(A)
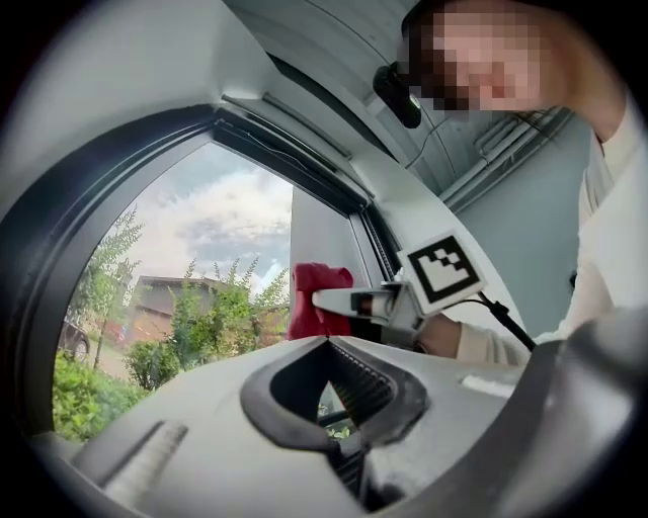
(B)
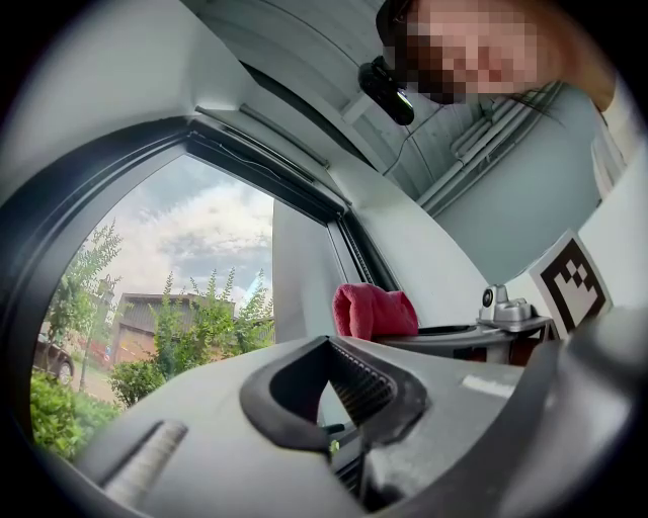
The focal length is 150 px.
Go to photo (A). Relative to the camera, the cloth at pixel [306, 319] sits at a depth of 19.5 cm.
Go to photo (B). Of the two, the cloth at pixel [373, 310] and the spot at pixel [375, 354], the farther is the cloth at pixel [373, 310].
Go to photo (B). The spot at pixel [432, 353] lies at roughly 8.0 cm from the camera.
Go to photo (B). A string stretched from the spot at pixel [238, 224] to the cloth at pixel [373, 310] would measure 253.2 cm.
